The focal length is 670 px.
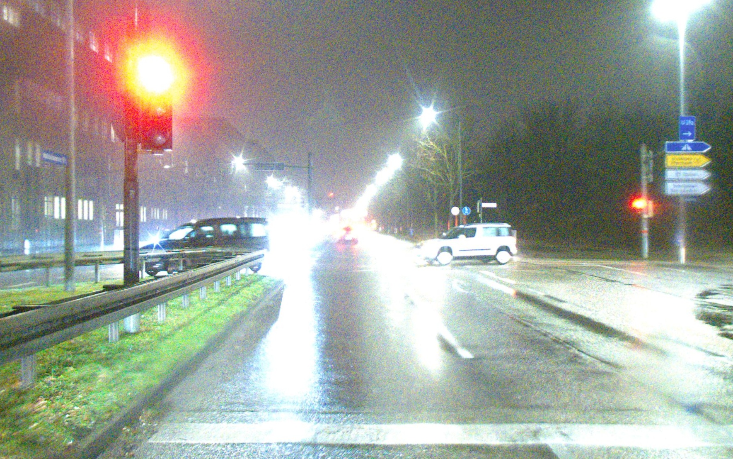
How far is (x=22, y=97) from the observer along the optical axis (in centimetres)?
4905

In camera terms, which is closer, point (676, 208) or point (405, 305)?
point (405, 305)

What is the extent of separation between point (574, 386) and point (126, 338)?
5202 millimetres

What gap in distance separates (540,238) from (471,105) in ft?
40.3

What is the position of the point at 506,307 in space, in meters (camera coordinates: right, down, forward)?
(2.79, 1.48, 13.35)

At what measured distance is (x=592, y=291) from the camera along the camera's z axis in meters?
16.6

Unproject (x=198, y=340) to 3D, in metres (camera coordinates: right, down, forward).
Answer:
(-2.04, 1.28, 8.15)

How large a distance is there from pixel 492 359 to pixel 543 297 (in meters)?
7.71

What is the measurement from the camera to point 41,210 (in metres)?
52.0

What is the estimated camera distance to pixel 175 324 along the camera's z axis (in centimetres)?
926

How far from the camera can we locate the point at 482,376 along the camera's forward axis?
7372 mm

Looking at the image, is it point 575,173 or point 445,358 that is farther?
point 575,173

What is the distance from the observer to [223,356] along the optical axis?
26.8 feet

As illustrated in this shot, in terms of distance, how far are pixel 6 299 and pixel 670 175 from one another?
76.2 feet

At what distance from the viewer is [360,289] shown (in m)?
17.1

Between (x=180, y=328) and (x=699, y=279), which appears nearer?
(x=180, y=328)

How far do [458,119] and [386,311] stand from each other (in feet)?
149

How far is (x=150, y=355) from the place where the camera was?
6.95 metres

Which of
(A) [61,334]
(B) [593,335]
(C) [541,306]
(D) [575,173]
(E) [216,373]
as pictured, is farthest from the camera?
(D) [575,173]

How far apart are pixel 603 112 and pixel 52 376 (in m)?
55.7

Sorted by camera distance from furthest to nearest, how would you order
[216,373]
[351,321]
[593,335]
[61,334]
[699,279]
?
[699,279]
[351,321]
[593,335]
[216,373]
[61,334]

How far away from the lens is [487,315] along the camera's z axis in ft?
39.8

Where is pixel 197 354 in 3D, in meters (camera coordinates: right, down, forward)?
(-1.89, 1.33, 7.52)
